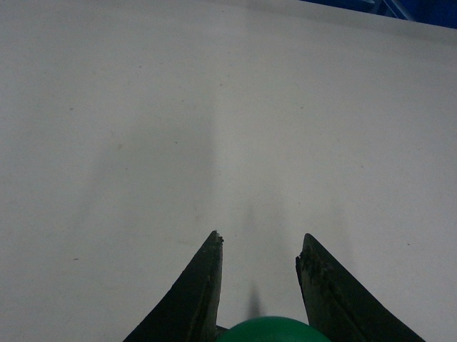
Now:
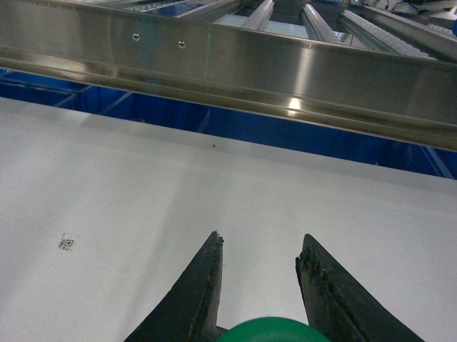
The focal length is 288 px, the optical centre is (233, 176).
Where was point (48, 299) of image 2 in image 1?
out of view
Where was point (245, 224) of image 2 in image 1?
[169, 86]
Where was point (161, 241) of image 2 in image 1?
[14, 115]
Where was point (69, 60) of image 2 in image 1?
out of view
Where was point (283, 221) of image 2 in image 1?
[230, 82]
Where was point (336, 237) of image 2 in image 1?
[310, 102]
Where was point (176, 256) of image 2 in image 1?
[41, 137]
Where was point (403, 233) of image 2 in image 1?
[398, 95]
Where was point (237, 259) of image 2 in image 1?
[154, 136]
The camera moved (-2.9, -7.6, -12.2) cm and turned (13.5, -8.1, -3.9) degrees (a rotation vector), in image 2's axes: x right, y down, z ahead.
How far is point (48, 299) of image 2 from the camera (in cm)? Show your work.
Match in image 1: out of view, so can't triangulate
Estimated depth ≈ 27.1 cm
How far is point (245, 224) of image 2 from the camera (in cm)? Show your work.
Match in image 1: (169, 86)
Lens distortion: small
Corrected for the turn = (169, 86) rotated by (-13.5, 8.1, 3.9) degrees = (216, 155)
Disparity in y = 155 − 224 = -69 px
Pixels from centre = 155 − 176 = -21 px
Depth = (focal length × move down − pixels from centre × move ahead) ÷ disparity = (288 × (-7.6) − (-21) × (-12.2)) ÷ (-69) = (-2188.8 − 256.2) ÷ (-69) = -2445 ÷ (-69) = 35.4 cm
